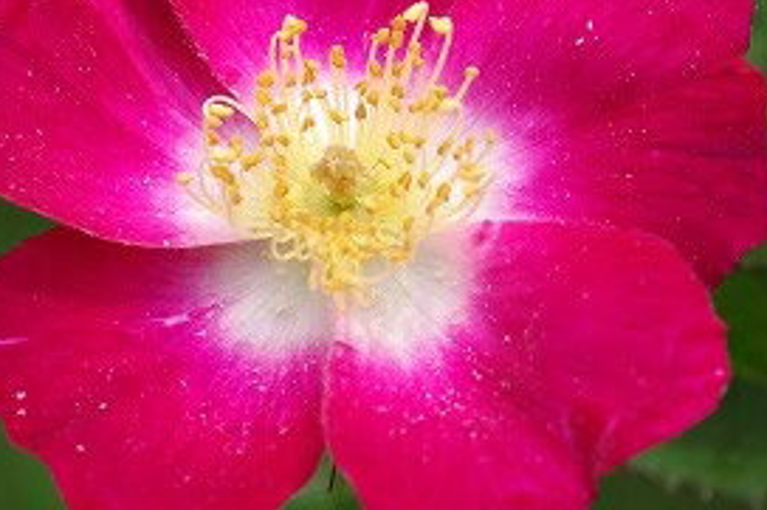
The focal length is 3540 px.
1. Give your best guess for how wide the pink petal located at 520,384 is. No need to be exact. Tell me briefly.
My estimate is 2 cm.
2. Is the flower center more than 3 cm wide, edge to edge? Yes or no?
No.
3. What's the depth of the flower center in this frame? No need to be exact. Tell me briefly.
Depth: 20 cm.
